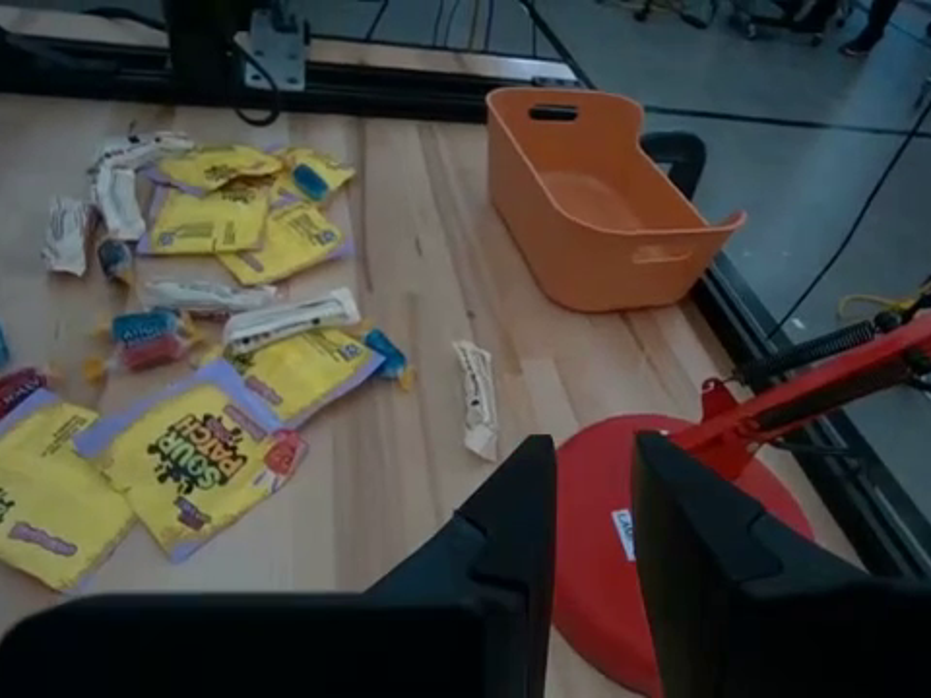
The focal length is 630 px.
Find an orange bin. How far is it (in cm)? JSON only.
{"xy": [617, 241], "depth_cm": 39.2}
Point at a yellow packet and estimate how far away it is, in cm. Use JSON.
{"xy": [18, 497], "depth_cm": 26.6}
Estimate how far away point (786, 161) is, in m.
2.854
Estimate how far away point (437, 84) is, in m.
0.649
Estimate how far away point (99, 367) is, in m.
0.337
